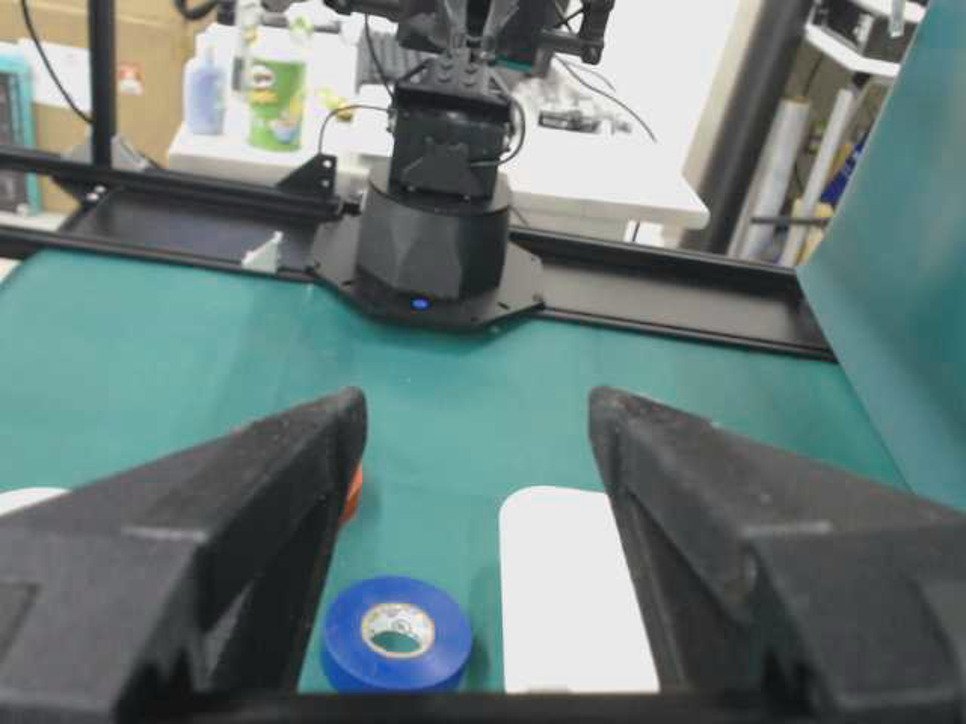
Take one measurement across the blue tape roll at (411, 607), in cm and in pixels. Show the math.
True size: about 7.3 cm
Edge pixels: (325, 634), (471, 634)
Size in pixels = 471 - 325 = 146 px
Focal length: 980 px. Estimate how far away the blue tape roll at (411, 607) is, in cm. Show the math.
Depth = focal length * true size / size in pixels = 980 * 7.3 / 146 = 49.0 cm
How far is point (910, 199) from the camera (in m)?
0.84
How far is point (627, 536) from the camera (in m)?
0.13
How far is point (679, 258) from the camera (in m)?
1.08
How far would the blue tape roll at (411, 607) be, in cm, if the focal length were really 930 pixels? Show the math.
Depth = focal length * true size / size in pixels = 930 * 7.3 / 146 = 46.5 cm
